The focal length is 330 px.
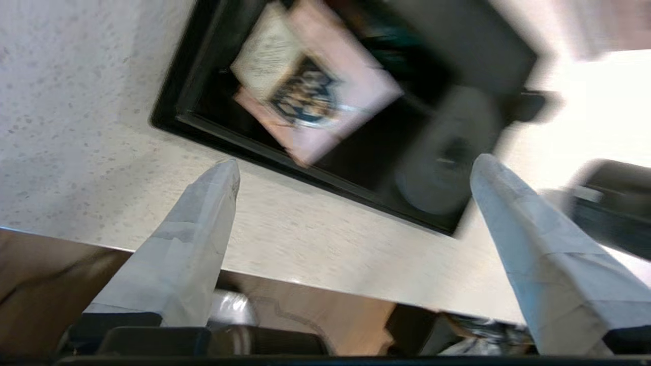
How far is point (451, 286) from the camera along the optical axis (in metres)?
0.47

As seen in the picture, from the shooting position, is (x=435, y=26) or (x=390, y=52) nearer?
(x=390, y=52)

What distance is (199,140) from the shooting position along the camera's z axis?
0.823 ft

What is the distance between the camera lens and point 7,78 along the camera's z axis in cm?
20.4

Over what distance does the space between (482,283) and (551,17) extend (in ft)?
1.19

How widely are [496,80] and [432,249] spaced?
0.707ft

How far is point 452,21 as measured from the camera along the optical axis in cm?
33.1

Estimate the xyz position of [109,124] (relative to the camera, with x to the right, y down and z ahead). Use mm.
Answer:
(-156, -47, 234)

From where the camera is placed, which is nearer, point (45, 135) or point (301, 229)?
point (45, 135)

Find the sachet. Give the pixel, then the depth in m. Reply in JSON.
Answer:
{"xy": [315, 86], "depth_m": 0.195}

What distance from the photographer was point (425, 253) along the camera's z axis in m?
0.42

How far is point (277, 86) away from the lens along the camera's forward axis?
0.20 metres

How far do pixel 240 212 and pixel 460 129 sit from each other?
0.785 ft

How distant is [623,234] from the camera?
485 mm

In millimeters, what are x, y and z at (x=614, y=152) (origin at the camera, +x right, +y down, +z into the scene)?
(469, -65, 544)

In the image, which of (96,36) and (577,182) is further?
(577,182)

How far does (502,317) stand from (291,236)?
16.67 inches

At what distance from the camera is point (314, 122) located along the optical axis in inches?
8.26
